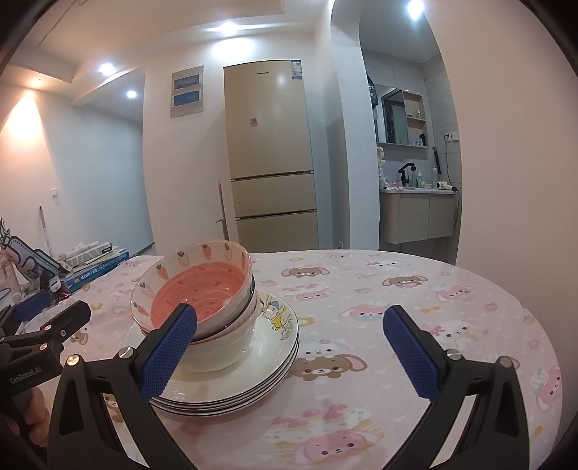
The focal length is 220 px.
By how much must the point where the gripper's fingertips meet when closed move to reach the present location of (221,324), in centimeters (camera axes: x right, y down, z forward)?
(-4.7, 2.1, 1.3)

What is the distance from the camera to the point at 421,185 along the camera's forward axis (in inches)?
71.67

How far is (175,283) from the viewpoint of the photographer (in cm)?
21.3

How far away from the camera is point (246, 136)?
48.04 inches

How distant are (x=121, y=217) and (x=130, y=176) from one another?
0.71m

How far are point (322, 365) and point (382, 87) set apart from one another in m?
2.28

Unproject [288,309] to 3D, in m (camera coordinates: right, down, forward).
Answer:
(0.000, 0.079, 0.251)

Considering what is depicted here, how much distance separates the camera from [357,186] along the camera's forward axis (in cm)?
143.0

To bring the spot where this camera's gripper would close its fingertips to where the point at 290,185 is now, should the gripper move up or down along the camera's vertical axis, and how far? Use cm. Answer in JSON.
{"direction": "up", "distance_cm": 37.7}

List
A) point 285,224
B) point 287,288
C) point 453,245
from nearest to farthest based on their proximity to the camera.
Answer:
point 287,288 < point 285,224 < point 453,245

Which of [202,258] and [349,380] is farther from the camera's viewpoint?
[202,258]

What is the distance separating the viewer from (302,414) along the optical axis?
0.15m

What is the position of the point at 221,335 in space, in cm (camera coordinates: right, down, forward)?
(-4.7, 6.6, 14.3)

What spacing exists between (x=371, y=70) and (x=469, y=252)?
6.623 feet

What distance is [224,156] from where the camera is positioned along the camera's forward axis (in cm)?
167.3

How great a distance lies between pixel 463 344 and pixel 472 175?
0.48m

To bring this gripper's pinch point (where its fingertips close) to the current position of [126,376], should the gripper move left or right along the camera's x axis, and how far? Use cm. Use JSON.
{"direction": "left", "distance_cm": 5.3}

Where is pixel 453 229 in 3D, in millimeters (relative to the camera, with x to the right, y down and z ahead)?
(1520, -113, 1630)

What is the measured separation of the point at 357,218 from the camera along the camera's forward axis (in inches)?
58.71

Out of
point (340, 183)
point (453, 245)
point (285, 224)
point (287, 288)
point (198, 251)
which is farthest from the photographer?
point (453, 245)

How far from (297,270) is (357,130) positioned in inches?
49.57

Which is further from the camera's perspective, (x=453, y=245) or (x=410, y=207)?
(x=453, y=245)

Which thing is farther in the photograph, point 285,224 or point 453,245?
point 453,245

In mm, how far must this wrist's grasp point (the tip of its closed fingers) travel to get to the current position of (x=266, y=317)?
153

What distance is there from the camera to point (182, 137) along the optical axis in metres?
1.60

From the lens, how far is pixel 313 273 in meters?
0.46

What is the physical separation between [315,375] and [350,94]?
1.61 m
